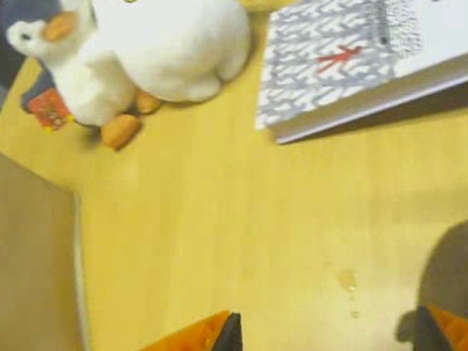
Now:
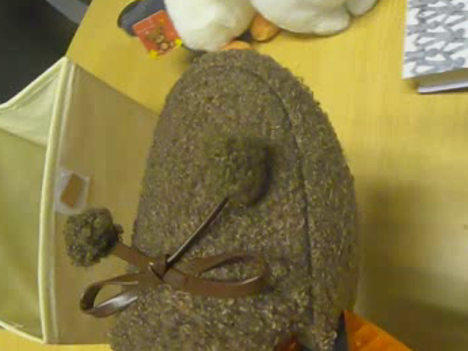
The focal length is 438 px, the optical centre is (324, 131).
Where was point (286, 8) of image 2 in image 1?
[156, 78]
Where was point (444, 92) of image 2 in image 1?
[300, 140]
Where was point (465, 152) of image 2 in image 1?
[322, 193]
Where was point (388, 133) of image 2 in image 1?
[253, 187]
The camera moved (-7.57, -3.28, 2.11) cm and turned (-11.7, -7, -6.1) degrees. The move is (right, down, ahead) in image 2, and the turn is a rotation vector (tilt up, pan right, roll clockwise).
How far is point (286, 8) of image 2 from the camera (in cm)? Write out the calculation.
Match in image 1: (156, 78)
Lens distortion: too large to triangulate
Depth by eye: about 39.1 cm
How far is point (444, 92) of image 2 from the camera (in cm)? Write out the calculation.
Match in image 1: (300, 140)
Lens distortion: too large to triangulate
Depth by eye: about 37.8 cm
